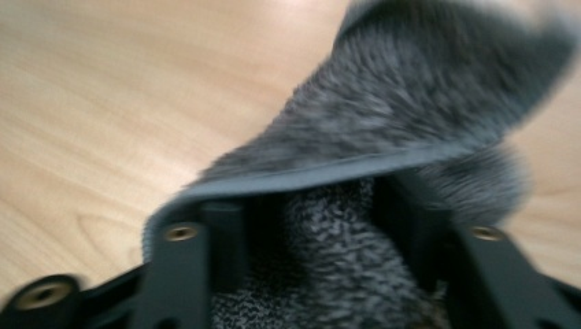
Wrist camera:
[INFO] viewer distance to the surface at (407, 125): 93 millimeters.
[INFO] camera range to the surface at (380, 55): 111 millimeters.
[INFO] the surface at (224, 284) depth value: 76 millimeters.
[INFO] measured distance the surface at (536, 113) to the surface at (47, 36): 333 millimeters.
[INFO] the surface at (47, 36) camera range: 208 millimeters.
[INFO] depth to the surface at (322, 306): 76 millimeters.
[INFO] camera depth of the surface at (89, 252): 126 millimeters.
[INFO] depth reading for the surface at (536, 113): 187 millimeters.
